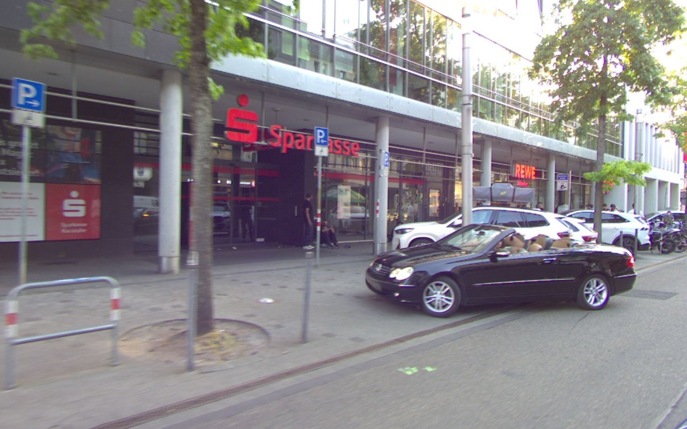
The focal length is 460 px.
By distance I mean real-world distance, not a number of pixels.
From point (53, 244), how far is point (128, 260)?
164 cm

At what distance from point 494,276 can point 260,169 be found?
10275 mm

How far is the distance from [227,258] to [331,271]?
9.70ft

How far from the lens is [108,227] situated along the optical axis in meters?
10.9

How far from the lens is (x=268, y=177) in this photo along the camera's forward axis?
16.5 meters

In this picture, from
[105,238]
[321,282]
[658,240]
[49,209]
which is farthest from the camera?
[658,240]

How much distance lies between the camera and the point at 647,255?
1684cm

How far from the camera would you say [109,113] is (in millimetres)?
10802

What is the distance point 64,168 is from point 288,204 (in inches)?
290

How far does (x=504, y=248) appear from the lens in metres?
6.93

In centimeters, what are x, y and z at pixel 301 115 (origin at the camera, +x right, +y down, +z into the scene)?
(-124, -281, 1340)

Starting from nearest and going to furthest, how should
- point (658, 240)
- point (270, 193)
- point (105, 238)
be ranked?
point (105, 238) → point (270, 193) → point (658, 240)

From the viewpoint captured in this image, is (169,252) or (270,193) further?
(270,193)

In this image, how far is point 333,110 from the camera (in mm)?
12981

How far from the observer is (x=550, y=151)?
75.4 ft

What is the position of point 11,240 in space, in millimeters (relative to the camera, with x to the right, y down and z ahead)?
(-7133, 546, 9437)

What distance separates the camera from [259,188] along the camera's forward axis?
1709 cm

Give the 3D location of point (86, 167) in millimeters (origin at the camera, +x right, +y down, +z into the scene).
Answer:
(-6085, -1064, 10482)

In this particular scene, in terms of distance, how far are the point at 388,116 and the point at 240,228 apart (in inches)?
305

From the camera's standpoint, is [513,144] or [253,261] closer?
[253,261]

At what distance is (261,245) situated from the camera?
15.1m

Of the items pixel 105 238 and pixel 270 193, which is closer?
pixel 105 238

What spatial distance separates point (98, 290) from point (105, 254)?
13.2 ft
